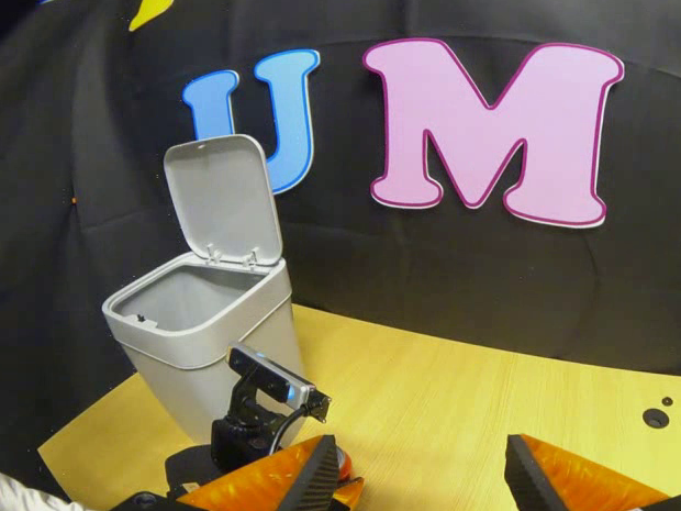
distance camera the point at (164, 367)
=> The point at (164, 367) sits about 38.8 centimeters away.
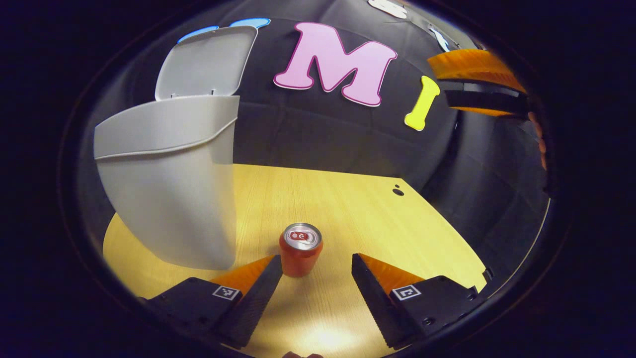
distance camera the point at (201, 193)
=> The point at (201, 193) sits about 13.5 centimeters away.
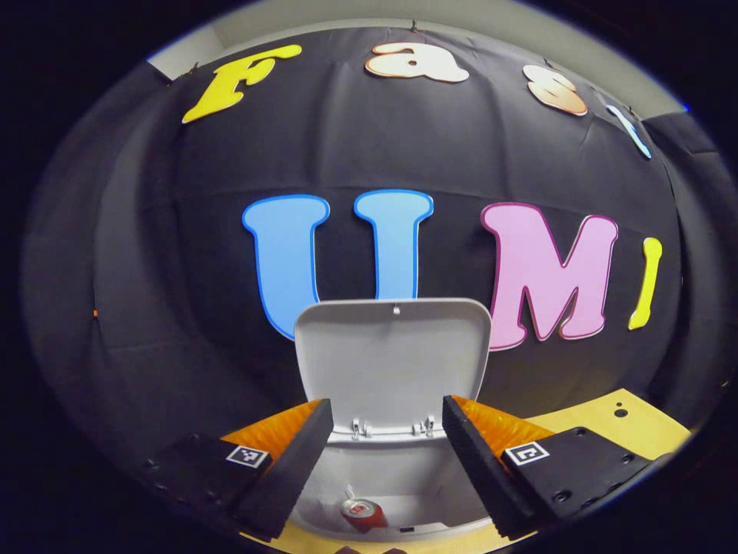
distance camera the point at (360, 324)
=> The point at (360, 324) sits about 22.9 centimeters away.
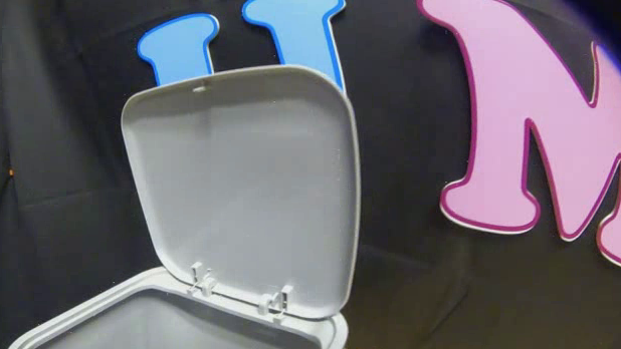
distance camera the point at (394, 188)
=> The point at (394, 188) sits about 44.4 centimeters away.
